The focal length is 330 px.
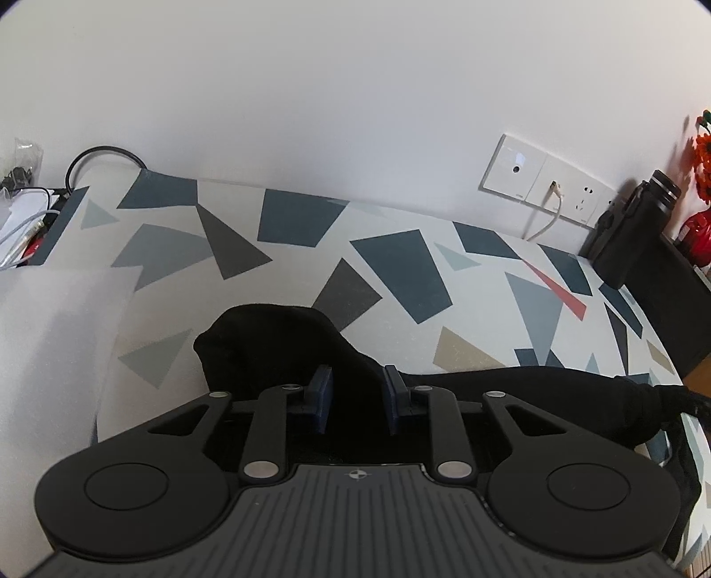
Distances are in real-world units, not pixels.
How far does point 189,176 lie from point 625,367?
64.1 centimetres

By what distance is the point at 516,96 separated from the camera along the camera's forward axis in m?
0.339

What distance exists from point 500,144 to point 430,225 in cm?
15.3

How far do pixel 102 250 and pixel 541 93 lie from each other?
0.557 meters

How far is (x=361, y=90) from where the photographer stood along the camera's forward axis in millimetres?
332

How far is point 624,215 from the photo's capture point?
1.437 ft

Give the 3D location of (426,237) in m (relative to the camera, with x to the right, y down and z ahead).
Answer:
(0.085, -0.070, 0.408)

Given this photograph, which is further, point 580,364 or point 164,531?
point 580,364

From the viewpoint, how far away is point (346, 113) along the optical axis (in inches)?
13.77

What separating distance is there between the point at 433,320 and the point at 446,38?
1.050ft

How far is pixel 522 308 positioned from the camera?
0.357 meters

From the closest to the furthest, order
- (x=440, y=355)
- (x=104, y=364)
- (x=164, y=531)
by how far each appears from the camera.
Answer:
(x=164, y=531) < (x=104, y=364) < (x=440, y=355)

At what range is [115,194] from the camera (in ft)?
1.039

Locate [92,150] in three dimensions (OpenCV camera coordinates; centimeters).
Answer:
(-35.5, -18.9, 30.1)

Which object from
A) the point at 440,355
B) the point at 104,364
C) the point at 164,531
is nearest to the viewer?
the point at 164,531

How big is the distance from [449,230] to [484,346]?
7.62 inches

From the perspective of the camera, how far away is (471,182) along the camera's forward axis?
429mm

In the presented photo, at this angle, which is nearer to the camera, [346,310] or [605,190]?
[346,310]

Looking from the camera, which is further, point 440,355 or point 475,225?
point 475,225

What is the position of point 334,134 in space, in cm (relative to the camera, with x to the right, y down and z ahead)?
(-2.9, -19.1, 36.8)

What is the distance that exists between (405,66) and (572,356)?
38.6 centimetres

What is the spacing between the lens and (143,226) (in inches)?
11.67

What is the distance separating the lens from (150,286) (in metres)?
0.244
